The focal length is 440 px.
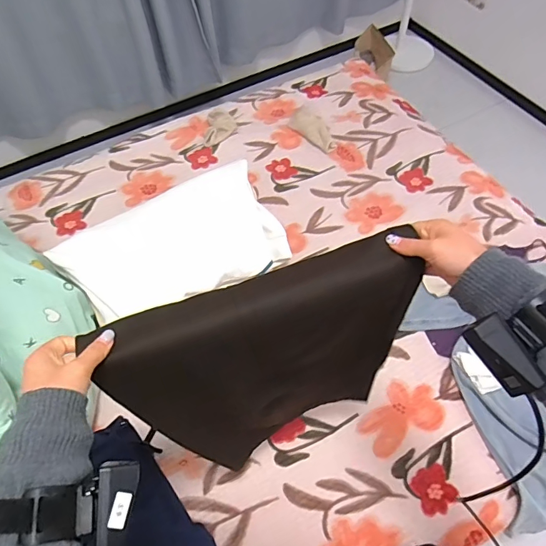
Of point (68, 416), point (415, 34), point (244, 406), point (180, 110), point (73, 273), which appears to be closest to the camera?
point (68, 416)

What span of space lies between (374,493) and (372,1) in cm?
213.1

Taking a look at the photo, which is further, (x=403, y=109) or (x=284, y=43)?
(x=284, y=43)

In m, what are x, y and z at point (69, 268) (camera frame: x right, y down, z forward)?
(-0.479, -0.011, 1.036)

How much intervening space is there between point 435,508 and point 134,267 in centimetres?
84.6

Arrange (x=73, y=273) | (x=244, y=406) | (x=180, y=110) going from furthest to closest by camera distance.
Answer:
(x=180, y=110)
(x=73, y=273)
(x=244, y=406)

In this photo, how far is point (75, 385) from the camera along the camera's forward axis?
1.188 ft

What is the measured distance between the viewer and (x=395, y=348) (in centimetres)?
109.4

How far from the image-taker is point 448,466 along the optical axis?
3.074 feet

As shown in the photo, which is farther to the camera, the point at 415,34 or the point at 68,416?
the point at 415,34

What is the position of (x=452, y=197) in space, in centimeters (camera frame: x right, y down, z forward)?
(53.3, -22.3, 130.4)

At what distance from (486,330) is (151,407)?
35.0 cm

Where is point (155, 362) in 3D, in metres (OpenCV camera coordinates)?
(-0.119, 0.090, 0.446)

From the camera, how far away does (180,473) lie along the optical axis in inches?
36.86

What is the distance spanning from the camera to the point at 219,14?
180.0 centimetres

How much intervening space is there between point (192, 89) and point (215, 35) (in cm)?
23.2

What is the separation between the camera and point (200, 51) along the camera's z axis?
1802 millimetres

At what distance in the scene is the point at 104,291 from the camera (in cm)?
103.9

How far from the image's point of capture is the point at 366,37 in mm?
2137

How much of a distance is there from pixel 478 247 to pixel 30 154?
6.676 feet

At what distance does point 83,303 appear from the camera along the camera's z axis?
1.021 meters

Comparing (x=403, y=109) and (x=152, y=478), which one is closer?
(x=152, y=478)

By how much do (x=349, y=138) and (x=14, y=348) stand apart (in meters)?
1.133
